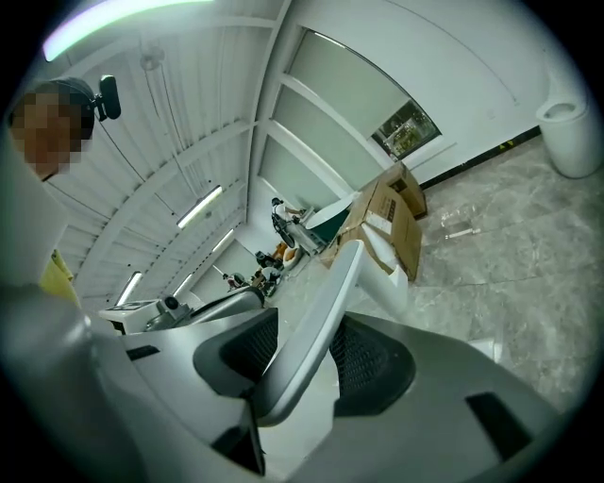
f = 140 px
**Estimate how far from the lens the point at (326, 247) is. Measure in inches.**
120.8 in

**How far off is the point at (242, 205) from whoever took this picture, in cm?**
520.2 cm

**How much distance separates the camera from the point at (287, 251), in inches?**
176.3 in

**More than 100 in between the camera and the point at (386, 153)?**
No

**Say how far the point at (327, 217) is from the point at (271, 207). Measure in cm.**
256.9 cm

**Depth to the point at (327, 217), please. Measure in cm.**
234.5 cm

